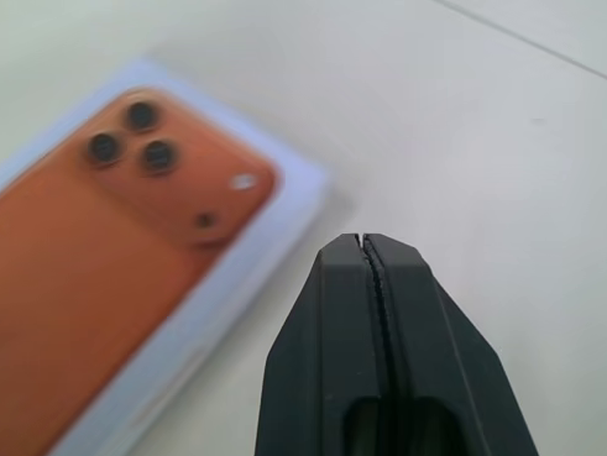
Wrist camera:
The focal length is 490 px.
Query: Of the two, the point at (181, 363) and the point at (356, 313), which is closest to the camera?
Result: The point at (356, 313).
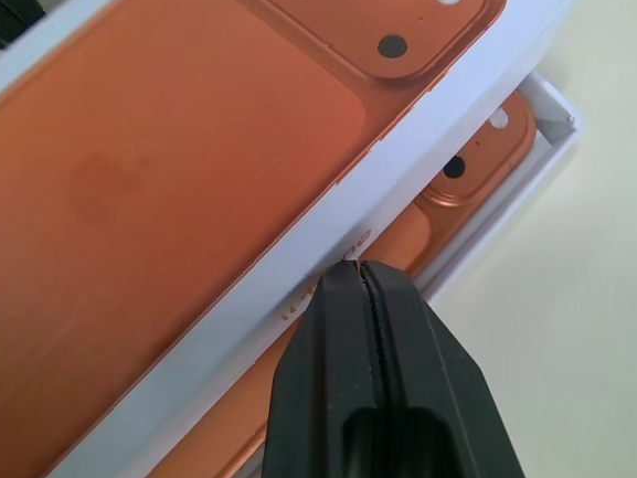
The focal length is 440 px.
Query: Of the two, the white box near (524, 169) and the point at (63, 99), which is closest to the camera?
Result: The point at (63, 99).
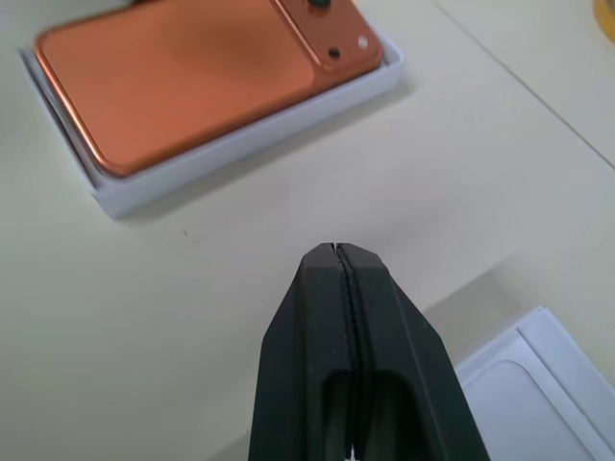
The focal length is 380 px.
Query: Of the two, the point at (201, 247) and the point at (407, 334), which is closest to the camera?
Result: The point at (407, 334).
